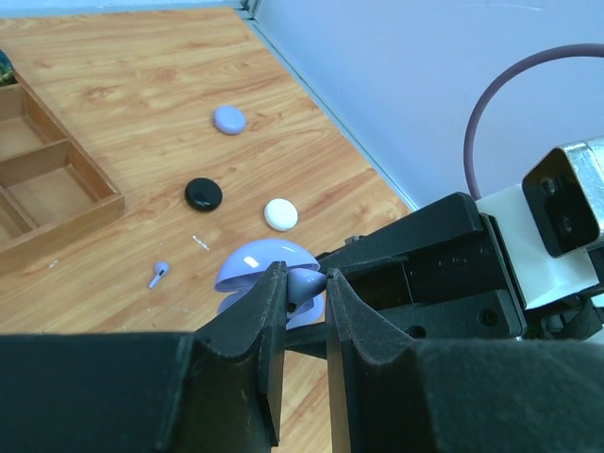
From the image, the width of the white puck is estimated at 1.9 inches.
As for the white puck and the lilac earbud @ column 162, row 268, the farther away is the white puck.
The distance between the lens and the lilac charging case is 6.0 inches.
